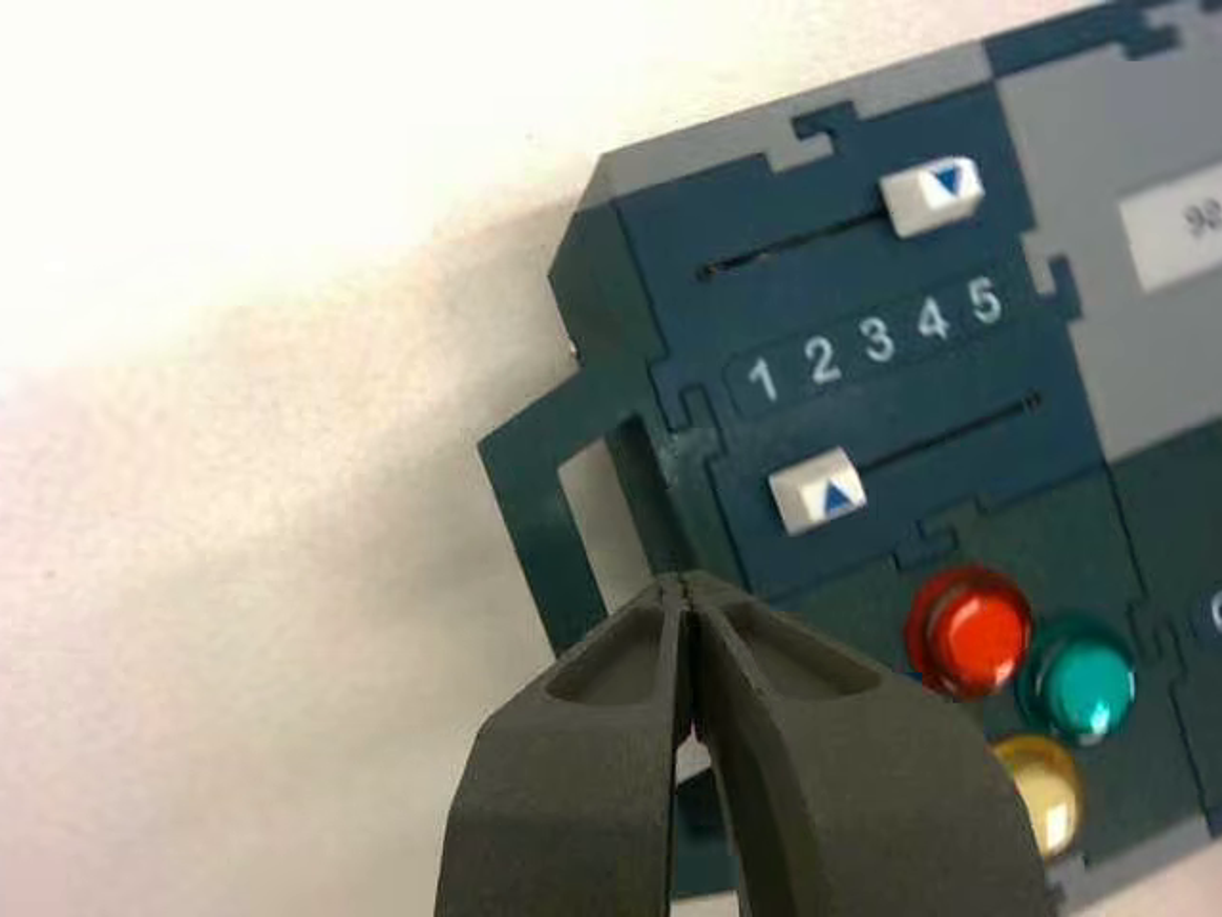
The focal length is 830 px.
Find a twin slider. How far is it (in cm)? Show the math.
Position in the image: (930, 197)
Opposite edges: (888, 209), (980, 179)
Span in pixels = sqrt((980 - 888)^2 + (209 - 179)^2) = 97 px
True span: about 2.1 cm
Distance from the camera = focal length * true span / span in pixels = 830 * 2.1 / 97 = 18.0 cm
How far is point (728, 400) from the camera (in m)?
0.193
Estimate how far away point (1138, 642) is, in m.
0.216
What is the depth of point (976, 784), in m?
0.072
